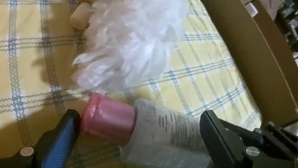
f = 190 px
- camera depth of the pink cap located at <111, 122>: 10.3 cm
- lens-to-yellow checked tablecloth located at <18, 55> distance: 12.3 cm
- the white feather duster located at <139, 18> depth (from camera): 11.8 cm
